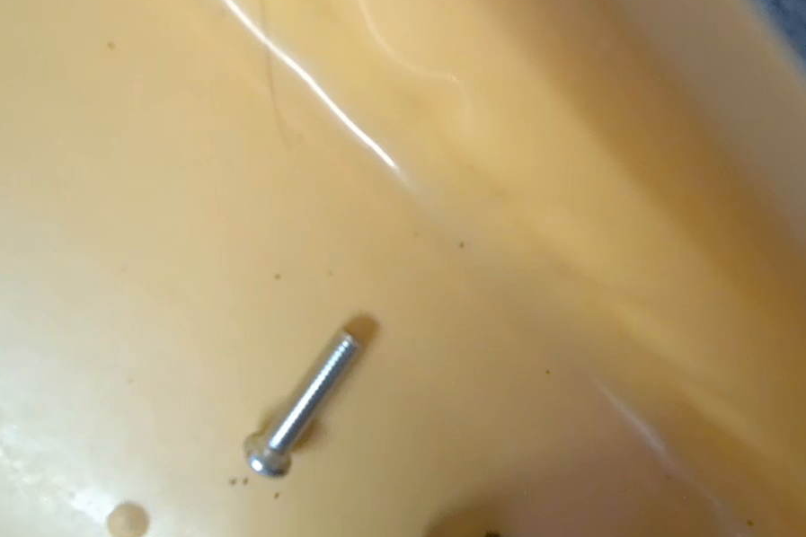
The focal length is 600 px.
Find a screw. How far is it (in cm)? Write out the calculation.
Position in the image: (272, 444)
Endpoints: (257, 472), (341, 330)
Span in pixels = sqrt((341 - 257)**2 + (472 - 330)**2) = 165 px
Actual span ~ 2.5 cm
Distance from the camera = focal length * actual span / span in pixels = 600 * 2.5 / 165 = 9.1 cm
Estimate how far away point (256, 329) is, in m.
0.092
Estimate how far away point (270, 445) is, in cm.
9.4
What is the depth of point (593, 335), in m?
0.098
